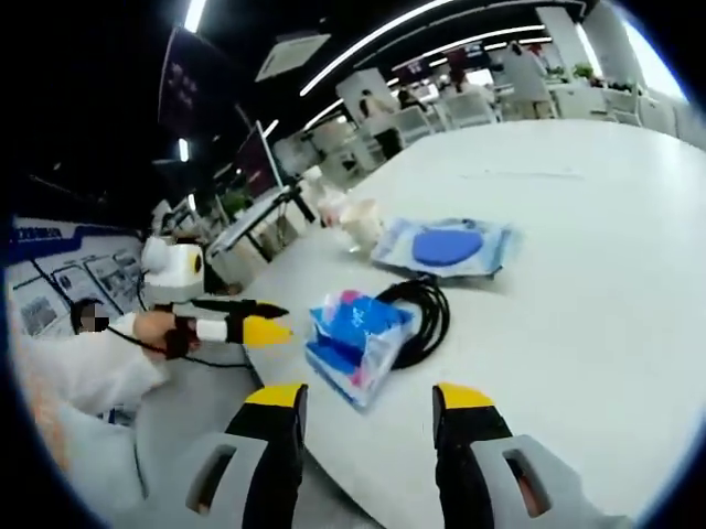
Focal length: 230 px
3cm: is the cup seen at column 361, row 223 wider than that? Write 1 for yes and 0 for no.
1
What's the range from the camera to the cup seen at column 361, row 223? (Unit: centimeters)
around 35.6cm
